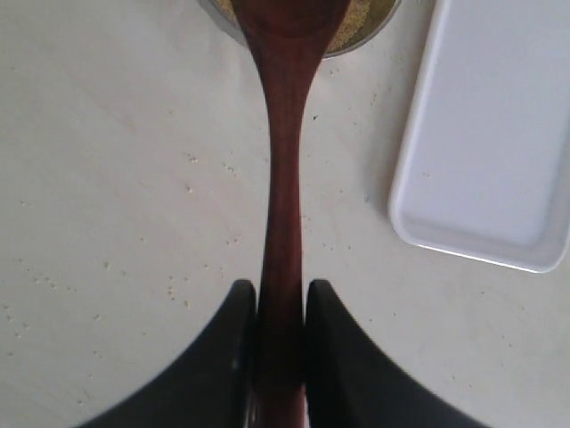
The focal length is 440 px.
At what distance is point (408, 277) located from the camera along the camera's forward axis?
0.359 meters

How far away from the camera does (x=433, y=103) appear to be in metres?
0.351

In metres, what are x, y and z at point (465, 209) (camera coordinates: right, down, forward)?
(0.154, 0.012, 0.373)

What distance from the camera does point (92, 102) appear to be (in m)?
0.267

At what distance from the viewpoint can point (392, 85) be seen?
1.109 ft

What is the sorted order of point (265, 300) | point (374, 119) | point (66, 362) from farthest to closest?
point (374, 119) > point (66, 362) > point (265, 300)

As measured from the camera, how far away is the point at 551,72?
39.3 centimetres

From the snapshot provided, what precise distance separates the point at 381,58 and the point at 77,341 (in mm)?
286

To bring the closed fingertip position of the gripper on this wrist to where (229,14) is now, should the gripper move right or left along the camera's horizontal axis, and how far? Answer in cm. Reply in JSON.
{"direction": "left", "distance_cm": 2.8}

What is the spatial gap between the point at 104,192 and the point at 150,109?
59 mm

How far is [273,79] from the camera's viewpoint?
0.422 feet

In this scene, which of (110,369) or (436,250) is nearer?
(110,369)

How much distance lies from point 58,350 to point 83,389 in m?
0.030

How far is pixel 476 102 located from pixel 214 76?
21.9cm

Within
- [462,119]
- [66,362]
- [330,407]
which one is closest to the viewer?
[330,407]

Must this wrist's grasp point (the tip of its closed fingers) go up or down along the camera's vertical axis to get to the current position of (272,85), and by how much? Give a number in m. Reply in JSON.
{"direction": "up", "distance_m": 0.064}

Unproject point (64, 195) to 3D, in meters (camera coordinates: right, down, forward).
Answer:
(-0.132, 0.000, 0.267)

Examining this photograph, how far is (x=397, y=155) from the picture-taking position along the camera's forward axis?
346mm

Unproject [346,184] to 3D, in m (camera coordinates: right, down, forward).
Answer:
(0.048, -0.008, 0.332)

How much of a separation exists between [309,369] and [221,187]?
8.26 inches

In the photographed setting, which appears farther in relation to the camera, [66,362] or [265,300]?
[66,362]

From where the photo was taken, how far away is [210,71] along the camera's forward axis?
0.290 meters

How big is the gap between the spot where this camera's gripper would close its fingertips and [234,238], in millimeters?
189

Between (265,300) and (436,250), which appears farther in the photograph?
(436,250)

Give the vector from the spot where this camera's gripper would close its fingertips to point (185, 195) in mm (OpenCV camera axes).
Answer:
(-64, -32, 172)

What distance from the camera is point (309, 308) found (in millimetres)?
100

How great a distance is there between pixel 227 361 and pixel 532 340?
42.9 cm
